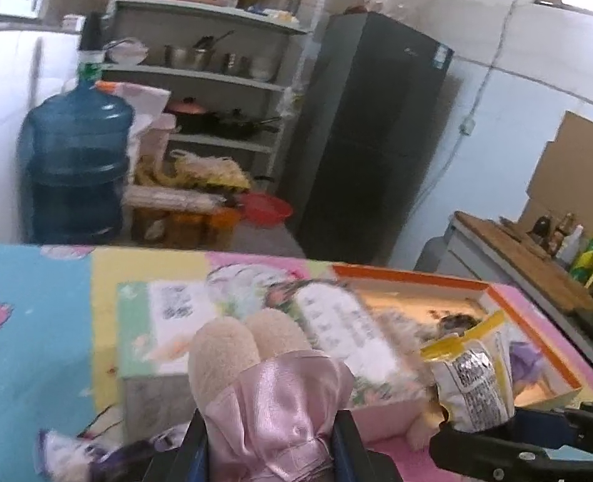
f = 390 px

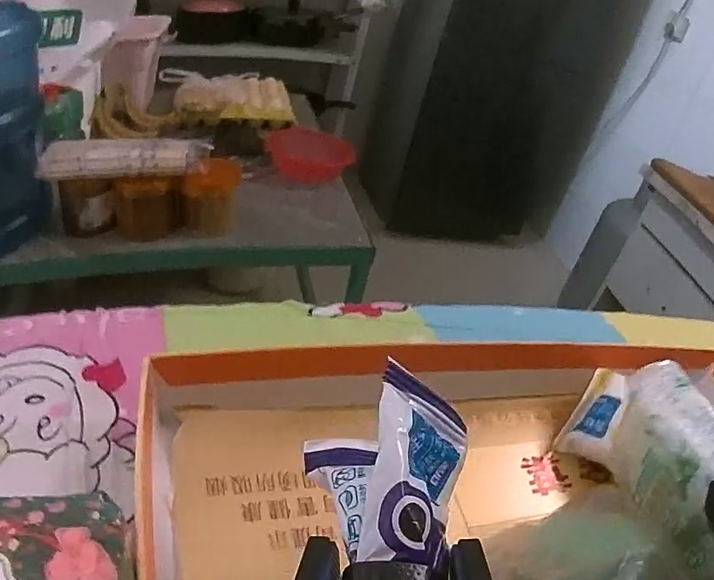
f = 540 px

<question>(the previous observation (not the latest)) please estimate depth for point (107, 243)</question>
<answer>Approximately 37.2 in</answer>
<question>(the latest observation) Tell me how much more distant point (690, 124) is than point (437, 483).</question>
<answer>Approximately 53.0 in</answer>
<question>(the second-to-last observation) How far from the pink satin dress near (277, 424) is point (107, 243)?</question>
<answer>Approximately 38.8 in</answer>
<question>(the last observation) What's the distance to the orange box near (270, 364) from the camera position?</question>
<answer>Approximately 7.6 in</answer>
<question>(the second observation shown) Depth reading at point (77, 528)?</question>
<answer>Approximately 4.0 in</answer>
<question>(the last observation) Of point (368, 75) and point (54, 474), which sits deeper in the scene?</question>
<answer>Point (368, 75)</answer>
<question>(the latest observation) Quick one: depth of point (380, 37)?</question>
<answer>Approximately 75.4 in</answer>
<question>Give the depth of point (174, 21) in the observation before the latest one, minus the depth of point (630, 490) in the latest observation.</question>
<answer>67.2 in</answer>
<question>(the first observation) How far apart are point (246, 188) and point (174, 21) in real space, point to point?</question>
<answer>Approximately 47.1 in</answer>
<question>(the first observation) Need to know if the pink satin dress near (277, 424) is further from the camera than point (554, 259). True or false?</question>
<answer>False</answer>
